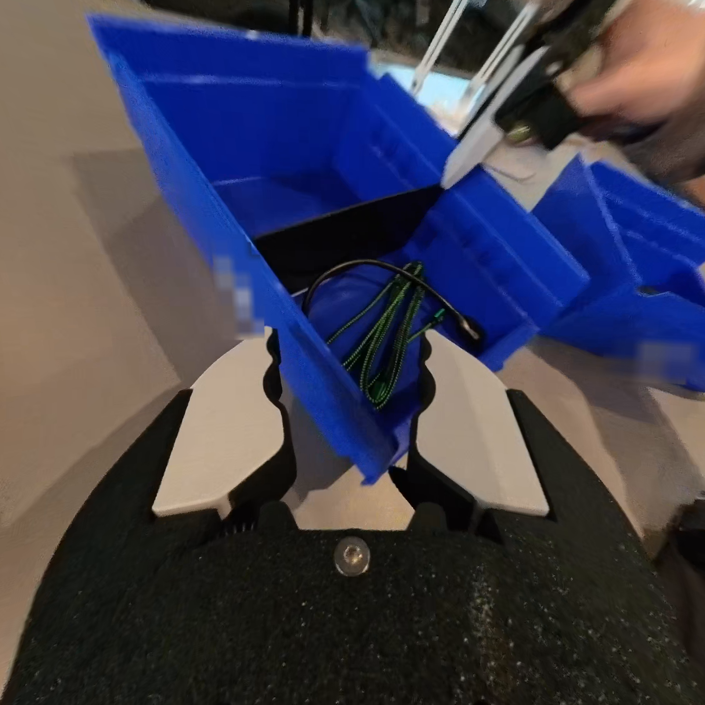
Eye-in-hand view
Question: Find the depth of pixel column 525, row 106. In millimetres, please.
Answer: The depth is 193 millimetres.

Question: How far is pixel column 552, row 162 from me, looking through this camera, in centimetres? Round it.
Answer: Roughly 58 centimetres from the viewpoint.

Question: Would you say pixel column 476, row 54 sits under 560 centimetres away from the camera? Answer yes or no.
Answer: Yes

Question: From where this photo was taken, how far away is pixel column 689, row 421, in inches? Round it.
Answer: The depth is 14 inches.

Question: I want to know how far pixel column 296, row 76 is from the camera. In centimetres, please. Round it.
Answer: About 24 centimetres from the camera.

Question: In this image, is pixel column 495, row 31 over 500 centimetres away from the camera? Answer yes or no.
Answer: No

